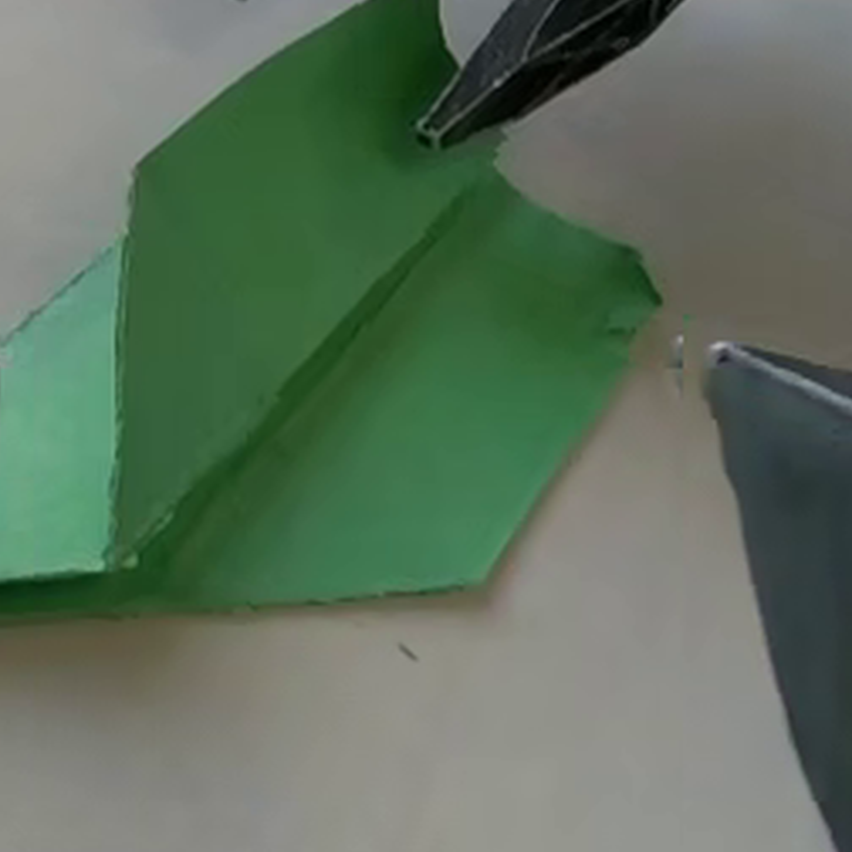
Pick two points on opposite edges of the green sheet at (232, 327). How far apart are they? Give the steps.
Real span ≈ 6.8 cm
Edges: (131, 179), (411, 589)
Apparent span = √((411 − 131)² + (589 − 179)²) = 496 px
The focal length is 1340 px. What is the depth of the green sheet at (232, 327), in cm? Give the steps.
Distance = focal length × real span / apparent span = 1340 × 6.8 / 496 = 18.4 cm
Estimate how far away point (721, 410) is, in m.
0.10
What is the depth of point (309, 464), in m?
0.19
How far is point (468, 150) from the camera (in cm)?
22.7
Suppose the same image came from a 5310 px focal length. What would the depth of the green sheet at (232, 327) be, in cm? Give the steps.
Distance = focal length × real span / apparent span = 5310 × 6.8 / 496 = 72.8 cm
